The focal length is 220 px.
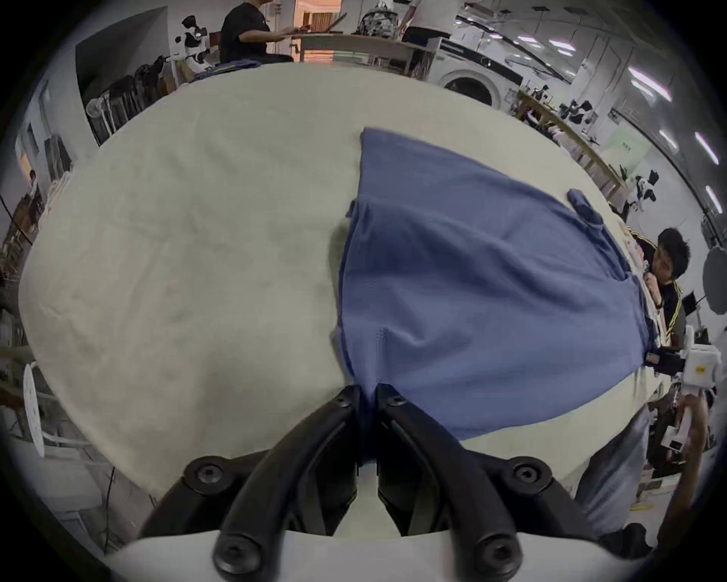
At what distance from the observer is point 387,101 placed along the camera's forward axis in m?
0.30

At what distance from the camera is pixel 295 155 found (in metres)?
0.18

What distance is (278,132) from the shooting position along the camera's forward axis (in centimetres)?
19.6

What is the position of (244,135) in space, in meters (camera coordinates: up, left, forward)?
(0.186, 0.143, 0.187)

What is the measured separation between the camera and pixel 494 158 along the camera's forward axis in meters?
0.27

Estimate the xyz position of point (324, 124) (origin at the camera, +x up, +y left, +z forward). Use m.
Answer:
(0.212, 0.050, 0.217)

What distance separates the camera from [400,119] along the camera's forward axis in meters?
0.26

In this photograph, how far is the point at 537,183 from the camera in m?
0.28

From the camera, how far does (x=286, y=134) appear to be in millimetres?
196

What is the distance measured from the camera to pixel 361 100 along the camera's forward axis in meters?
0.28

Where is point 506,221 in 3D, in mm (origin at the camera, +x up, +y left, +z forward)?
(85, -173, 216)

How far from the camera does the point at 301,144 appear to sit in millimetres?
190
